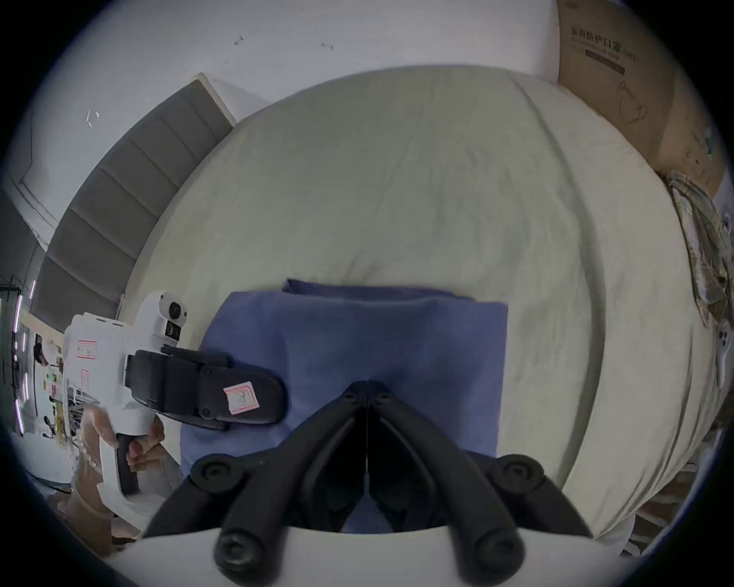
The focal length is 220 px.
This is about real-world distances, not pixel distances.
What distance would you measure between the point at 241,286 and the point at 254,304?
0.188ft

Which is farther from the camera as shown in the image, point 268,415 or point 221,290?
point 221,290

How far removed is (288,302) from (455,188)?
18.9 cm

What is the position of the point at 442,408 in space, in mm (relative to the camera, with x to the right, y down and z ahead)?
(47, 71, 117)

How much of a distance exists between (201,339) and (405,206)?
10.43 inches

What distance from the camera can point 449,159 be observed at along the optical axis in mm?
209

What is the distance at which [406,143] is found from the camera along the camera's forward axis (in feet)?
0.79

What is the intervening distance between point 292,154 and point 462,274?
13.30 inches

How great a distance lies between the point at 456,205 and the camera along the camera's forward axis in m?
0.18

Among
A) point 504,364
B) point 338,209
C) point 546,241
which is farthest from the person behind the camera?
point 338,209

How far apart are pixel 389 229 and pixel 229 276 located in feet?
0.62

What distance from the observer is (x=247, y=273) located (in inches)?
8.50

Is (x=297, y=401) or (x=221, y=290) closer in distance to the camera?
(x=297, y=401)

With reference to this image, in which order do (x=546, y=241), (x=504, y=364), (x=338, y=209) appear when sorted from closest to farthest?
(x=504, y=364)
(x=546, y=241)
(x=338, y=209)

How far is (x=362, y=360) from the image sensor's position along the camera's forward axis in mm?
138

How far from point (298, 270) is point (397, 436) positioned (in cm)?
16.7

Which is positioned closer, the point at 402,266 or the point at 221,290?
the point at 402,266

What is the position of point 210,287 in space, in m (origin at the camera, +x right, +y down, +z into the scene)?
(-0.197, -0.008, 0.228)

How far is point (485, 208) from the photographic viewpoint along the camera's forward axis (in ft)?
0.56

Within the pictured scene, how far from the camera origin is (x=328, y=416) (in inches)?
2.83

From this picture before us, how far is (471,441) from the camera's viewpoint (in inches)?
4.20

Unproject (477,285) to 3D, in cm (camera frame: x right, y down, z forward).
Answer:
(8.2, -0.6, 14.8)

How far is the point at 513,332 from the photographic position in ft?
0.42
